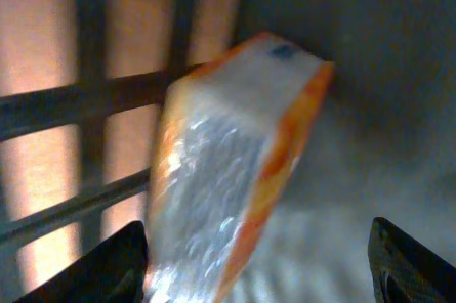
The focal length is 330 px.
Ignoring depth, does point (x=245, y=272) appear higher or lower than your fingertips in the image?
lower
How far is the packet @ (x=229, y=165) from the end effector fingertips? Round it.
0.03m
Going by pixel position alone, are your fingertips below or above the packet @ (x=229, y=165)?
below
